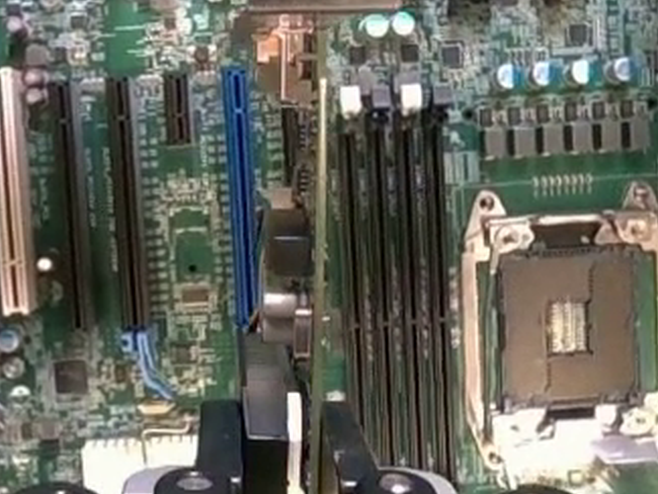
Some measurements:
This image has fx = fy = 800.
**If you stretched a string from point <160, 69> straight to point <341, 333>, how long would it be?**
Approx. 11.5 centimetres.

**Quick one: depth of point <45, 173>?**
Approx. 27.5 centimetres.

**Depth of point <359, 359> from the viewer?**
Approx. 29.5 centimetres.

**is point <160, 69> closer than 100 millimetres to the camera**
Nope.

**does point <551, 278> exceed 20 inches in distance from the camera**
Nope.

